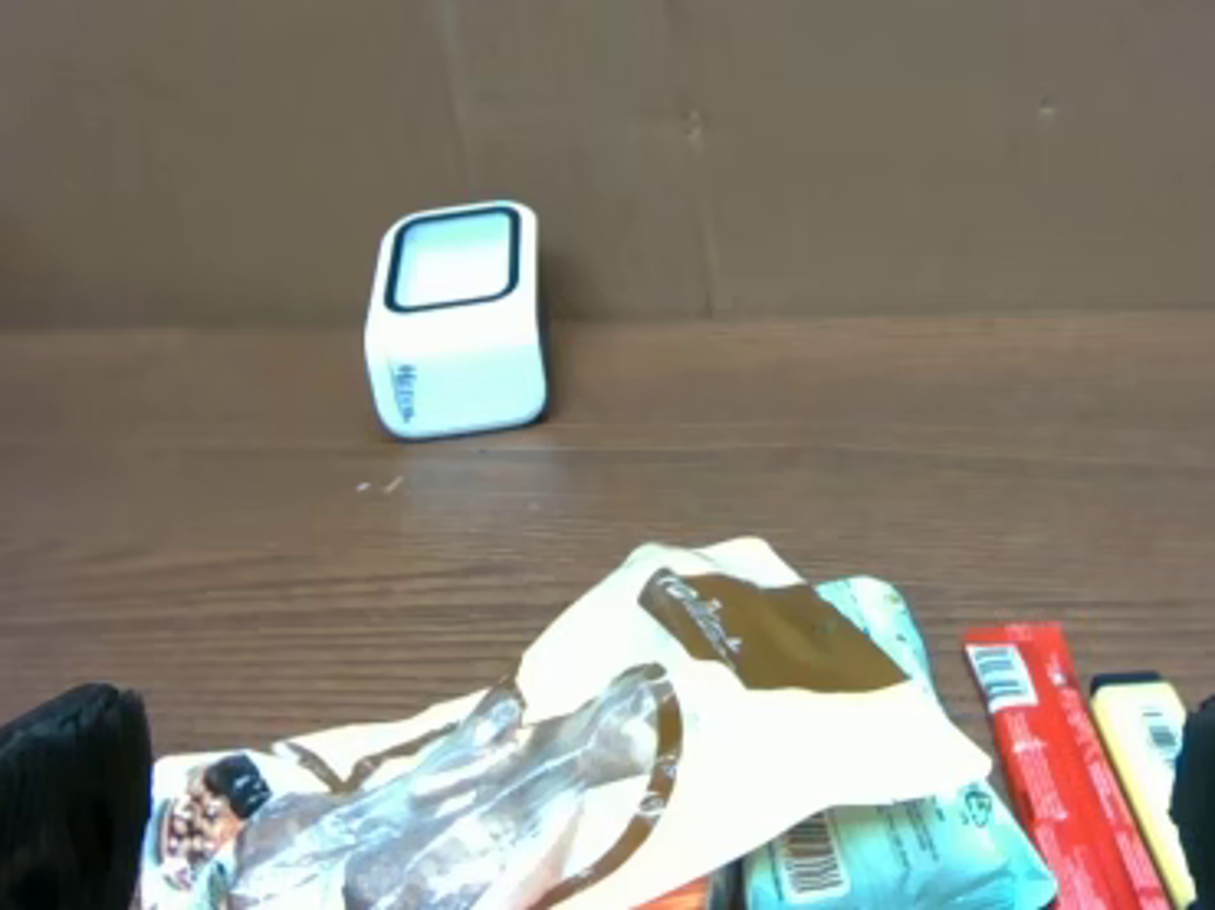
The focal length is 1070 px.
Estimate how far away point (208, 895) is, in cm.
28.8
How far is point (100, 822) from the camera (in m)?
0.087
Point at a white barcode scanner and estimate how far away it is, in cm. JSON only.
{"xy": [458, 369], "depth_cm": 54.6}
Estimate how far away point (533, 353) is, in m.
0.545
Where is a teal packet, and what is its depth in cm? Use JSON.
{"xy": [917, 872], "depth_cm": 26.6}
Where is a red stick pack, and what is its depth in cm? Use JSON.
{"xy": [1032, 730], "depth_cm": 31.9}
